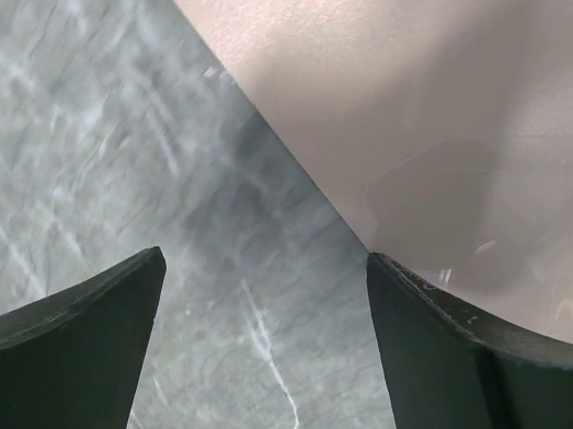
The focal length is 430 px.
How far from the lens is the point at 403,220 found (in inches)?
5.61

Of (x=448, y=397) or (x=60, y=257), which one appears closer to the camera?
(x=448, y=397)

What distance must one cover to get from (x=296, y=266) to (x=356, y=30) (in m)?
0.084

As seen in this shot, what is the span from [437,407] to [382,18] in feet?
0.319

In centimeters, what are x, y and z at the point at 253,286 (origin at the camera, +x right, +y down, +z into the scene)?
(-1.3, 2.9, 17.1)

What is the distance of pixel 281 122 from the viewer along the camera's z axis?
13.7 cm

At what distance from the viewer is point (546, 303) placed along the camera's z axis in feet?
0.475

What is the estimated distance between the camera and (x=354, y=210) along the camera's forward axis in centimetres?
14.5

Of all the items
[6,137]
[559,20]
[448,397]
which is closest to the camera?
[448,397]

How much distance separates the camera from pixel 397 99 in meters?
0.125

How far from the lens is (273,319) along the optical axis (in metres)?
0.177

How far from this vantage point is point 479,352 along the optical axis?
7.0 cm

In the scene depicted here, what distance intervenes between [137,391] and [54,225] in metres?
0.101

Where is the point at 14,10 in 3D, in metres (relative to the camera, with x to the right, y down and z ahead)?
(-0.090, -0.068, 0.140)

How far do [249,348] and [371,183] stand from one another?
0.096m

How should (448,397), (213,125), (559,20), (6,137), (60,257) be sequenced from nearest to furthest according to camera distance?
1. (448,397)
2. (559,20)
3. (213,125)
4. (6,137)
5. (60,257)

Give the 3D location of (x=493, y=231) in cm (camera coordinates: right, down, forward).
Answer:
(6.6, 0.5, 13.7)

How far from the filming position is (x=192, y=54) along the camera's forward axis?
133 mm

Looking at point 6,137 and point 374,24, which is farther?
point 6,137

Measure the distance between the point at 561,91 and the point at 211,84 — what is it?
10.0 cm

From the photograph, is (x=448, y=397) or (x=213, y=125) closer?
(x=448, y=397)

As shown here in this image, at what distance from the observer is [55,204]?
176 millimetres

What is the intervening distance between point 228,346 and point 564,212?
140 millimetres
